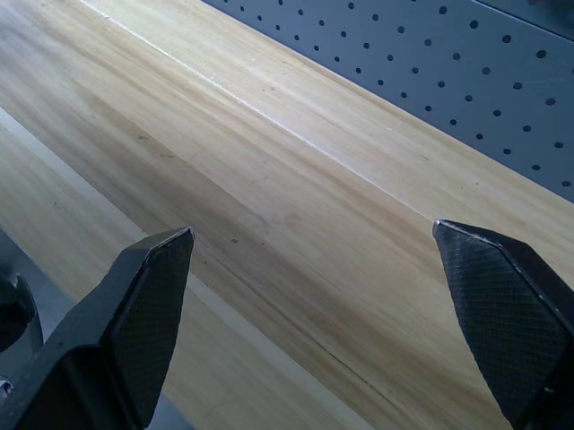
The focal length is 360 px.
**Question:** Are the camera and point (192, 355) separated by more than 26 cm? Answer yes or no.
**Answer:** no

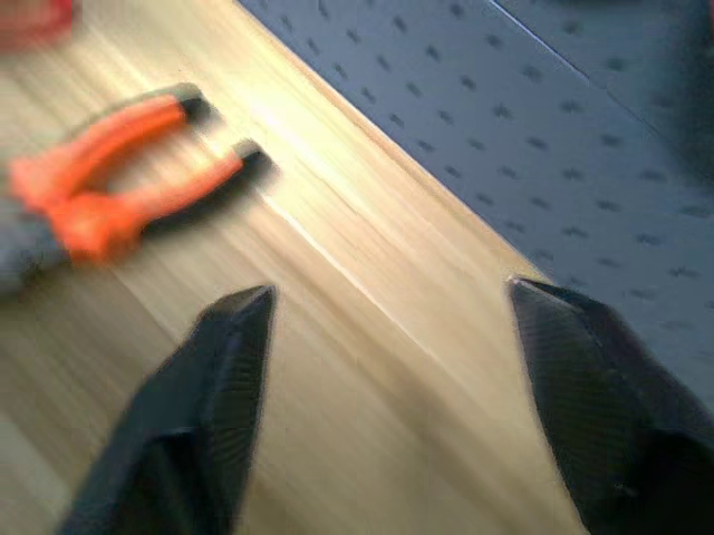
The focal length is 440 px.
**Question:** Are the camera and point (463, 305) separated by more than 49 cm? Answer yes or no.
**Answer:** no

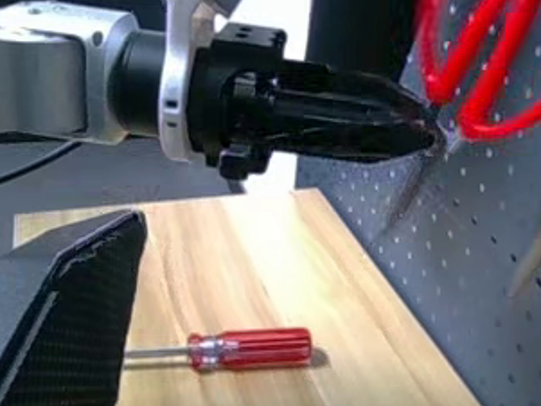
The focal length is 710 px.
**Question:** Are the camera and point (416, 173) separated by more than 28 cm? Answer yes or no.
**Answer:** yes

